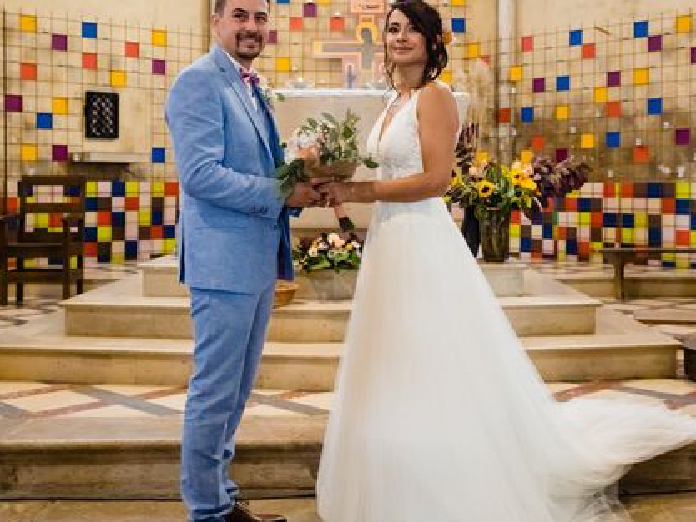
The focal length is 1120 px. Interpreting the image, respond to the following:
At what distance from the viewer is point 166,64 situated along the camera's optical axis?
10154 mm

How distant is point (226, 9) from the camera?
2.74 m

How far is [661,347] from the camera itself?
508 cm

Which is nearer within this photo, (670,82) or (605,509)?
(605,509)

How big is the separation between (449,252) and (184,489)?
917mm

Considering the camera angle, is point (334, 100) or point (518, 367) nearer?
point (518, 367)

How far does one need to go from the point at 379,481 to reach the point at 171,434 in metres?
1.05

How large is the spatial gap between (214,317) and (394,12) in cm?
92

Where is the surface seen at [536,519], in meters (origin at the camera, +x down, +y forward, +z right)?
(0.66, 2.86, 0.48)

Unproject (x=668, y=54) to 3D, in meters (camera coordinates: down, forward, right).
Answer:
(-1.74, 9.42, 2.69)

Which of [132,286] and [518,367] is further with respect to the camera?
[132,286]

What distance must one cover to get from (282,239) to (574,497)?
43.7 inches

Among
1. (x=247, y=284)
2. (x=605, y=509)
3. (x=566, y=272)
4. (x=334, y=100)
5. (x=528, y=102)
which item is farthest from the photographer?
(x=528, y=102)

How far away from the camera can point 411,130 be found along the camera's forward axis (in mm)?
2981

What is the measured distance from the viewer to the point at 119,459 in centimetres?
349

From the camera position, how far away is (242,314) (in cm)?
273

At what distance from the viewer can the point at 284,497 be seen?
11.4ft

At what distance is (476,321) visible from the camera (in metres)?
2.94

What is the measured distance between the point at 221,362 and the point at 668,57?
24.9 ft

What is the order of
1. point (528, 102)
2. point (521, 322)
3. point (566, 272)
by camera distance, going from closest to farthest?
1. point (521, 322)
2. point (566, 272)
3. point (528, 102)

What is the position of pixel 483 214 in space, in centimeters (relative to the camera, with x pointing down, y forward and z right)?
(-26, 618, 75)

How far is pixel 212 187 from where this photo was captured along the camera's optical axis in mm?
2647

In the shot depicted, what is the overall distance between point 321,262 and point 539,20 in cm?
561
